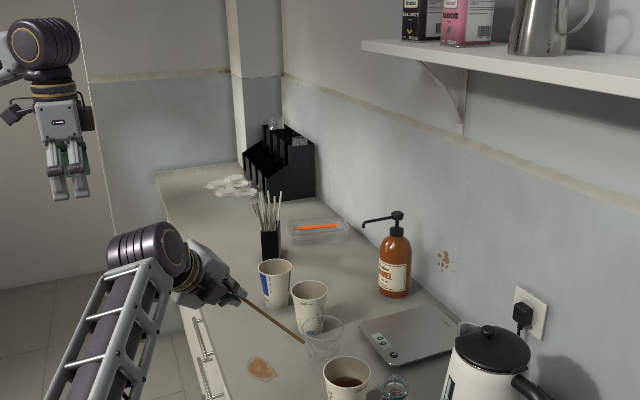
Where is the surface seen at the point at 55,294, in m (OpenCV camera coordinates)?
(-1.625, 0.581, 3.115)

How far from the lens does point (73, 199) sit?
10.355 feet

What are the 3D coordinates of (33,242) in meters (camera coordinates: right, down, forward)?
(-1.780, 0.264, 3.150)

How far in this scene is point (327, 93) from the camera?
1.824 metres

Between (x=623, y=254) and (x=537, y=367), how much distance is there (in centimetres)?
34.2

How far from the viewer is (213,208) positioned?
1.968 meters

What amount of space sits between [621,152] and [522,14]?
272 millimetres

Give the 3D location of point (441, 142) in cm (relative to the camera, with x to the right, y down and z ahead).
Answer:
(29.4, -13.9, 122.7)

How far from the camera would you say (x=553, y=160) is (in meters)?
0.937

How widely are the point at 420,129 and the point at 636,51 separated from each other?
23.14 inches

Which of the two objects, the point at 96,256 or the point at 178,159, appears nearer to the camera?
the point at 178,159

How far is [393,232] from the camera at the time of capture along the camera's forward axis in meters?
1.312

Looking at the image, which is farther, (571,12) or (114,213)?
(114,213)

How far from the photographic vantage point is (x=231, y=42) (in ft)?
7.451

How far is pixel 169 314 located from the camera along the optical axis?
8.739 feet

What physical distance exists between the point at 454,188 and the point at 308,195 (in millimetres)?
924

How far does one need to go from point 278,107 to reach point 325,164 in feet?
1.689

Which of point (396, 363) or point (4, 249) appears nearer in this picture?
point (396, 363)

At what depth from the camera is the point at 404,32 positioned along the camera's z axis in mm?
1072

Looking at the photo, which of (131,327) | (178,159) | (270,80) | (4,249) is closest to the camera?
(131,327)

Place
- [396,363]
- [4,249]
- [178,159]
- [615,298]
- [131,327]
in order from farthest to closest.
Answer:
[4,249], [178,159], [396,363], [615,298], [131,327]

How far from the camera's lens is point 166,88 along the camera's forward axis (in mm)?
2281

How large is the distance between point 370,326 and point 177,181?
4.453ft
